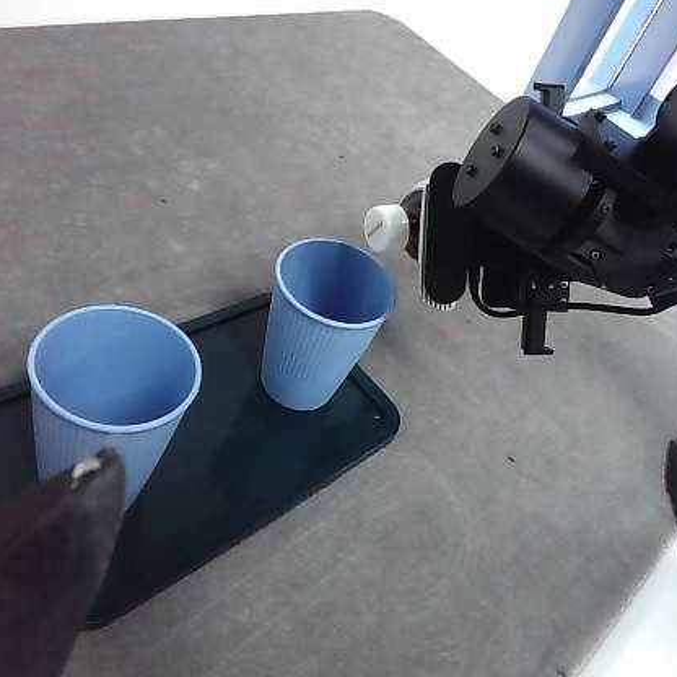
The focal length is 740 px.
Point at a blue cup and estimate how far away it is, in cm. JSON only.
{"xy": [332, 301], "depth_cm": 53.9}
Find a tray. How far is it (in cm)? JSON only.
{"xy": [246, 458], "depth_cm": 49.5}
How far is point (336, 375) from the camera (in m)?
0.516
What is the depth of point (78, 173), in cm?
64.0
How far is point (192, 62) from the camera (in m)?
0.839
